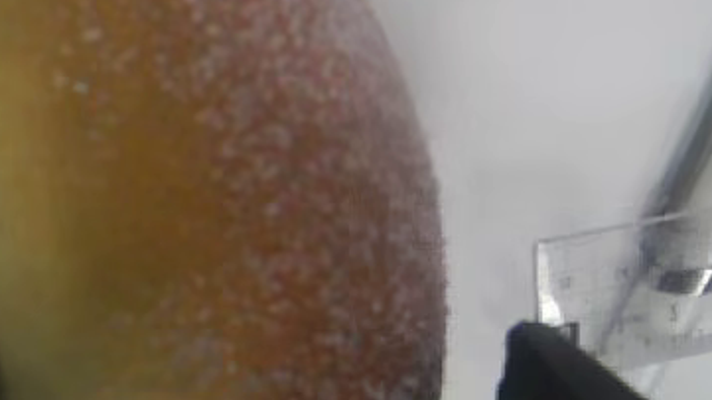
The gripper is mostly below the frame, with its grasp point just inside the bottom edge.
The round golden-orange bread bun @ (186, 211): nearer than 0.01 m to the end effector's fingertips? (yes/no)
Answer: no
